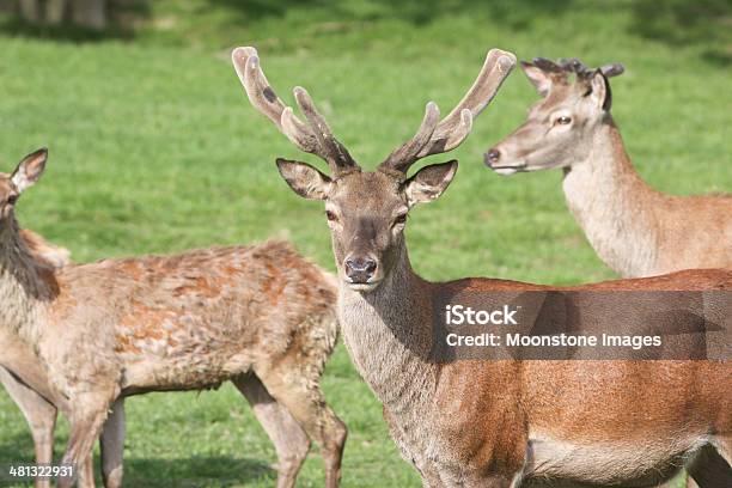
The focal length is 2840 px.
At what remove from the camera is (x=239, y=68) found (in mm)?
13547

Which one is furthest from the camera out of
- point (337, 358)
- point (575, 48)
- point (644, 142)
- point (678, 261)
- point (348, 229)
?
point (575, 48)

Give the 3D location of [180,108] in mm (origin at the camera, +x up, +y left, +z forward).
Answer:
(1714, 2348, 35906)

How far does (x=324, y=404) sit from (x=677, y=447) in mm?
4203

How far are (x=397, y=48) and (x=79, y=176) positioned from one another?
14.3 m

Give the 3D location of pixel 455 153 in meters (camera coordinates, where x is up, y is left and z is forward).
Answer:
(1.04, -1.03, 32.75)

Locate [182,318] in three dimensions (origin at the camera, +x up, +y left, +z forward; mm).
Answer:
(-403, 990, 15336)

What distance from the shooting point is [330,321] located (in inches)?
617

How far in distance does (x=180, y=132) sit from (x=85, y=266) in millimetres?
17821

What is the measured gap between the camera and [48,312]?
15.3 metres

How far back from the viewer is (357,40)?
44656 millimetres

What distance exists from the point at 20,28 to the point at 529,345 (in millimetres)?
35343

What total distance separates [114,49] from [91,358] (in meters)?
27.1

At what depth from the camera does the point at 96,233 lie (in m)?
27.0

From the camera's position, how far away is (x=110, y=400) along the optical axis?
49.2 feet

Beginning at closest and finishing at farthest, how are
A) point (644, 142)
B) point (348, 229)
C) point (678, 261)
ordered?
point (348, 229), point (678, 261), point (644, 142)

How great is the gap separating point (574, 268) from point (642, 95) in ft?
40.2

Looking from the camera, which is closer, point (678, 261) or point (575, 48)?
point (678, 261)

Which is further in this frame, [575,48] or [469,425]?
[575,48]

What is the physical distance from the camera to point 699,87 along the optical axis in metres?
38.5

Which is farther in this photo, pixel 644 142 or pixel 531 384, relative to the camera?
pixel 644 142

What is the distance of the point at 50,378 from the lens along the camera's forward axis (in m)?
15.1

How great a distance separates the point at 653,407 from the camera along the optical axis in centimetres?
1145
